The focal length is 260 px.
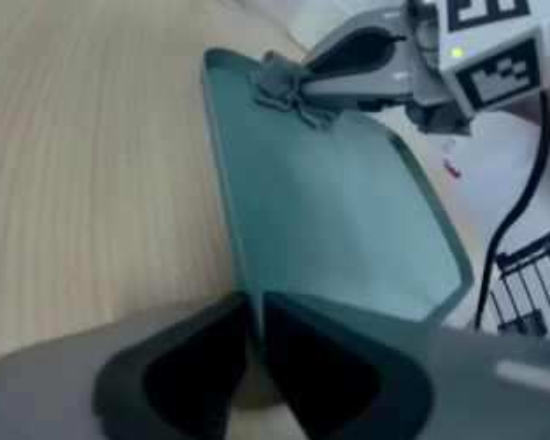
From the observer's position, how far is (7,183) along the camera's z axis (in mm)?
68

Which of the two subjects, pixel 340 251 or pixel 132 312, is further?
pixel 340 251

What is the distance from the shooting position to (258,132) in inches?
7.13

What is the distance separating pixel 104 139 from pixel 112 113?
0.02 m

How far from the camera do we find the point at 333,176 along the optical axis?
0.22 m

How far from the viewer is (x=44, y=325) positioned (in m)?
0.07

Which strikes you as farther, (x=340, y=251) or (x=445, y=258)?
(x=445, y=258)

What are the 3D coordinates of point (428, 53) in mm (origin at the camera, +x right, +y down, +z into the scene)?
(106, -104, 143)

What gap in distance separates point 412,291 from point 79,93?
0.28 metres

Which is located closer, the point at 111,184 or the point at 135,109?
the point at 111,184

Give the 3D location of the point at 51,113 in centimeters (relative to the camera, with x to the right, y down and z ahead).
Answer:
(-10.2, -4.5, 8.8)

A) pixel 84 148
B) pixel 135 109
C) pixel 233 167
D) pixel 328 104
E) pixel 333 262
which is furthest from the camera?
pixel 328 104

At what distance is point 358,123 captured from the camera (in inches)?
12.43

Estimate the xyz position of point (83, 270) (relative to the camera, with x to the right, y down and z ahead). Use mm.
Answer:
(-67, 21, 80)

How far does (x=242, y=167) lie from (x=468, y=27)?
15.6 centimetres

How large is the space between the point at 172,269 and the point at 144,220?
0.02m

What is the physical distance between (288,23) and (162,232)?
0.47 m

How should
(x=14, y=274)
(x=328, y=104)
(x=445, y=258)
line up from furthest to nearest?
(x=445, y=258)
(x=328, y=104)
(x=14, y=274)

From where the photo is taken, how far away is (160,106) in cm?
13.4

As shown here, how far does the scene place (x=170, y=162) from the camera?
0.407ft

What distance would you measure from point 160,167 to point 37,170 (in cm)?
5.6

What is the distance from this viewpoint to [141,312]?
89 millimetres

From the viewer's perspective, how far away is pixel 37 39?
90 mm
